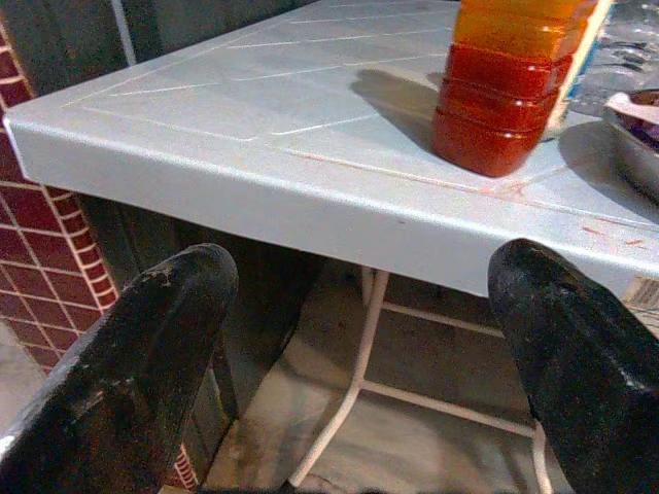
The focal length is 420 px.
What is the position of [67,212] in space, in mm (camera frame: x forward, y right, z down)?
(349, -222, -28)

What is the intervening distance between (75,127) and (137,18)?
176mm

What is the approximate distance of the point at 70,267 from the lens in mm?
384

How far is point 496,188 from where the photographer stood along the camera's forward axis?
22.4 cm

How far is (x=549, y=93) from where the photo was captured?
21.1 cm

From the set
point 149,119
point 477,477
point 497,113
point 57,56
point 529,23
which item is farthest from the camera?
point 477,477

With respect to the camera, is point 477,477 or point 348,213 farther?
point 477,477

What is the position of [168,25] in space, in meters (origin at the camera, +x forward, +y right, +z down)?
(0.400, -0.158, -0.213)

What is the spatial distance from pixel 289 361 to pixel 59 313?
0.57 metres

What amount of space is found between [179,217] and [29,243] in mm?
219

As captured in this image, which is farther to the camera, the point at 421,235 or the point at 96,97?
the point at 96,97

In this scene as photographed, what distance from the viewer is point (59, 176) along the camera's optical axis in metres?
0.26

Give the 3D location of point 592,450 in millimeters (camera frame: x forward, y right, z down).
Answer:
(64, 40, 31)

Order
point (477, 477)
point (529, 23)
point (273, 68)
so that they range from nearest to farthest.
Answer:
point (529, 23), point (273, 68), point (477, 477)

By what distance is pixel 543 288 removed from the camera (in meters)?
0.08

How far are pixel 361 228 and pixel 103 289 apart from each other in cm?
30.9

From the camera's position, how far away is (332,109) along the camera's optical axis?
300mm

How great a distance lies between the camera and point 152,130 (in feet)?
0.84

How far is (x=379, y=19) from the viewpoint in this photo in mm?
596

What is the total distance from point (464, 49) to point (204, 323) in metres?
0.20

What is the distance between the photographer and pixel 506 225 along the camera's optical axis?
0.647 feet

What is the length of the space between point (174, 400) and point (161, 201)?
0.659 feet
